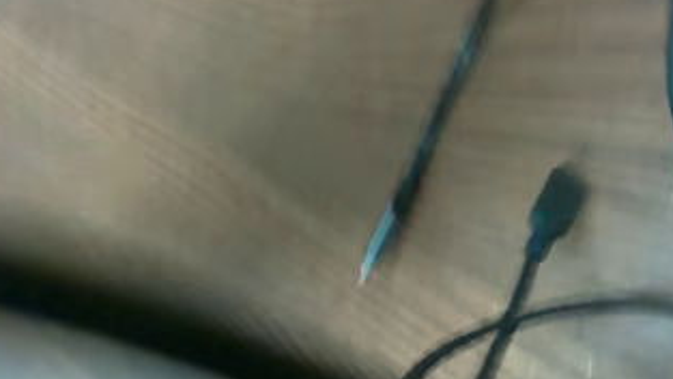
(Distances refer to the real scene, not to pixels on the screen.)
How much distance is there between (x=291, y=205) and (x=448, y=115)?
8.7cm

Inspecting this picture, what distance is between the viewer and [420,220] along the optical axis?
26.2 cm

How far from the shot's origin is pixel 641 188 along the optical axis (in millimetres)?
208

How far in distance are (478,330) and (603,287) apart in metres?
0.046

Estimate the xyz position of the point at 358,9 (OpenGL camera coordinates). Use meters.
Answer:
(0.009, 0.074, -0.299)

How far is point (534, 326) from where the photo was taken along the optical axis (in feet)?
0.736

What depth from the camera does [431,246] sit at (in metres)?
0.257

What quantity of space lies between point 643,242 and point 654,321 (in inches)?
0.93

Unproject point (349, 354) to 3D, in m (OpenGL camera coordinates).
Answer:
(0.005, -0.066, -0.276)

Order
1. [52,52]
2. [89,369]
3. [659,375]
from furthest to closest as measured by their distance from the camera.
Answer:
[52,52] > [89,369] > [659,375]

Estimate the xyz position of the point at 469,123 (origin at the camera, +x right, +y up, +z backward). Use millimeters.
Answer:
(48, 23, -253)

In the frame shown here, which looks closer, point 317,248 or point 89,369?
point 317,248

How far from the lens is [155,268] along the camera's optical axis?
37.8cm

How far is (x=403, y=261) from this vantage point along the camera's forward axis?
0.265 m

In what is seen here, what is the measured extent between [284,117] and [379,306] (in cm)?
10.2

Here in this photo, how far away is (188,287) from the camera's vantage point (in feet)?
1.167

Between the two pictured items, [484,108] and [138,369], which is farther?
[138,369]

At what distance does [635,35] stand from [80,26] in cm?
37.1

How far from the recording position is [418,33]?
10.82 inches

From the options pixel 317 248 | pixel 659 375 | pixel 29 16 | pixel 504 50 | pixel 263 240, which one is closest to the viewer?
pixel 659 375

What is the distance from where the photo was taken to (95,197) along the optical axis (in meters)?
0.432

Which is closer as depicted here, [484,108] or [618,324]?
[618,324]

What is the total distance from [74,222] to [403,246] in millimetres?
265
